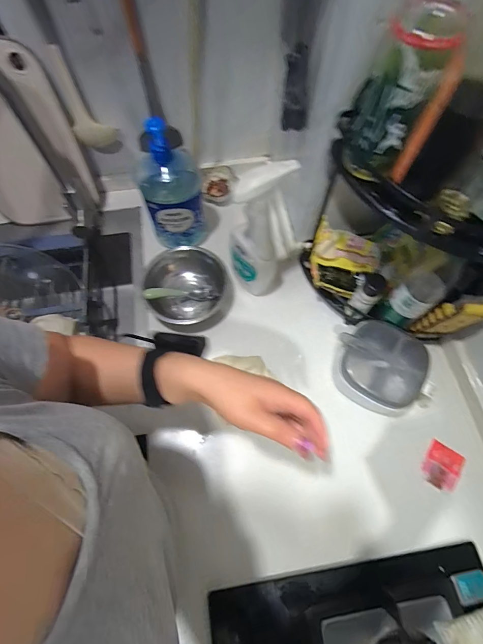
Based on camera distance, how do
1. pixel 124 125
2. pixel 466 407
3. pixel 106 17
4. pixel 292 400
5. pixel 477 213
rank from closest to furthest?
pixel 292 400 < pixel 477 213 < pixel 106 17 < pixel 466 407 < pixel 124 125

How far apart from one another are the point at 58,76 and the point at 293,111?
0.369m

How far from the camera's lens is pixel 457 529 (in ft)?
1.660

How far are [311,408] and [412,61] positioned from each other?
33.3 cm

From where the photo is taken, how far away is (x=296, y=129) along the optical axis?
1.794ft

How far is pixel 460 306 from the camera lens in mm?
479

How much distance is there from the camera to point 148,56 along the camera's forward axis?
0.550 meters

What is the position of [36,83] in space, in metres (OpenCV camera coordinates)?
(-0.334, -0.389, 0.522)

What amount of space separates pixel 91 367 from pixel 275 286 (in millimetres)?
417

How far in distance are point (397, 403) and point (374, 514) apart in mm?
181

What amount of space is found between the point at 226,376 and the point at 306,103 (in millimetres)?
448

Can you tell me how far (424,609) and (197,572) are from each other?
32.6 centimetres

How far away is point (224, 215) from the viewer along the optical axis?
0.721 meters

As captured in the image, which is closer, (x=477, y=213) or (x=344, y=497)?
(x=477, y=213)

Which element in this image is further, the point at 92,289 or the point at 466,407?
the point at 92,289

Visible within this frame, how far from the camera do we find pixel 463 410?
0.575 meters

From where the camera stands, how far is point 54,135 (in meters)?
0.567

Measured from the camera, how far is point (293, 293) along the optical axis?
665 mm

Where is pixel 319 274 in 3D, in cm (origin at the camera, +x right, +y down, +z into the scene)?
(14.3, -8.7, 58.4)

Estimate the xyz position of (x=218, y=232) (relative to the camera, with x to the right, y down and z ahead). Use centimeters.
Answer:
(-5.4, -20.8, 74.2)

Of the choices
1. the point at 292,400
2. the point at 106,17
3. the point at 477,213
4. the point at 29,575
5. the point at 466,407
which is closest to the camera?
the point at 29,575

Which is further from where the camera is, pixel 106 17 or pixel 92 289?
pixel 92 289

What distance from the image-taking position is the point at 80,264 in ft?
2.438
